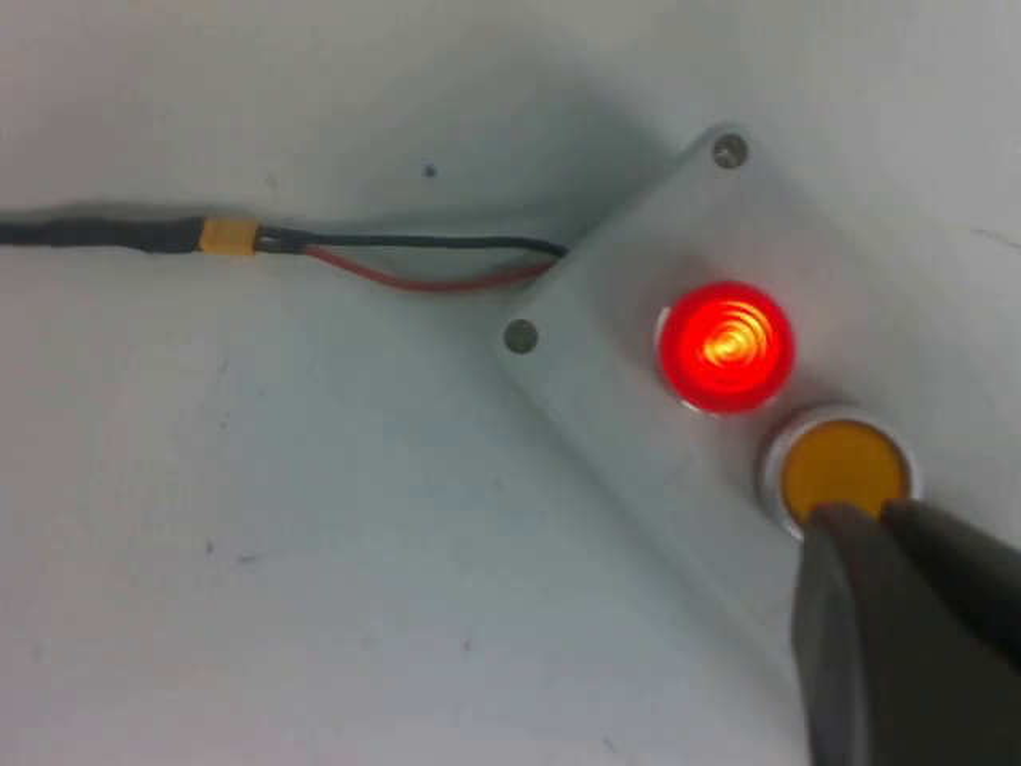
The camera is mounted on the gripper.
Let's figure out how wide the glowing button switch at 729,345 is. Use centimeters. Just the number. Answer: 2.7
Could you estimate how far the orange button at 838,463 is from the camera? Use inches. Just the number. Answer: 7.8
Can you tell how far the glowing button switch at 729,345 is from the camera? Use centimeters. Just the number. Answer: 19.4
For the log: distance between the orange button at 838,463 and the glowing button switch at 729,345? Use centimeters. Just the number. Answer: 3.3
